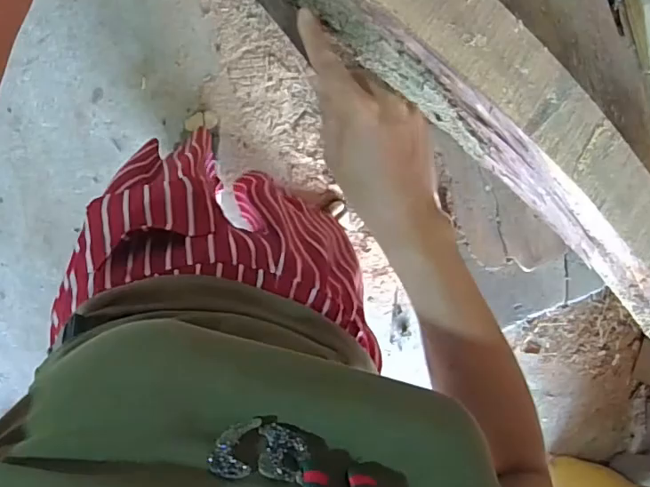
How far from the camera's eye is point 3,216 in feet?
3.826

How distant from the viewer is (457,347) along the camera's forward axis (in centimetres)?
37.1

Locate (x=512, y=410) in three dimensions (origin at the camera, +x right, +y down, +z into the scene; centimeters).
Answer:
(14.2, 11.9, 36.8)

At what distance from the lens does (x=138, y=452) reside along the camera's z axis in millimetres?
175

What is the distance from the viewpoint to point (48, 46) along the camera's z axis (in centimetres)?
109.3

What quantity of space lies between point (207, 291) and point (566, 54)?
1.292 ft

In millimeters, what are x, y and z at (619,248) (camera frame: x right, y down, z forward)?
(300, 12, 493)

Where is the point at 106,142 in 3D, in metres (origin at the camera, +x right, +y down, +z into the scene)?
(-0.506, -0.237, 1.188)

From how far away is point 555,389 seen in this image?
5.416 ft

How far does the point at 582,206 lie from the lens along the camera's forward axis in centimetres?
47.1

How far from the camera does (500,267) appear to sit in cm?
53.2

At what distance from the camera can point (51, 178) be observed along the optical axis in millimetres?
1175

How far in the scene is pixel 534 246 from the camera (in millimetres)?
514

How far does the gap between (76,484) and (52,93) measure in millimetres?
1209
